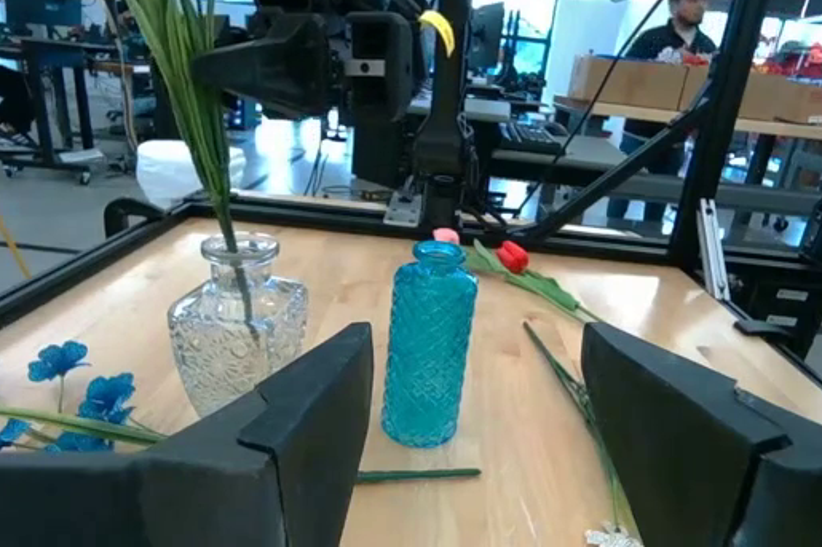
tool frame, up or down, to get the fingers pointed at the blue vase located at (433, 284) Down
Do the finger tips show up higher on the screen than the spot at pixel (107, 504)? Yes
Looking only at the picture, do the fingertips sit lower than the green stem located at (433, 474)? No
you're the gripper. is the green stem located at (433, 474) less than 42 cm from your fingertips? Yes
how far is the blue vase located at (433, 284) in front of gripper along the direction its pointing 19.1 cm
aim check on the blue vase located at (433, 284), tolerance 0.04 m No
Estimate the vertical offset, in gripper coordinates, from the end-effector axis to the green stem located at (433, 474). Down by 17.9 cm
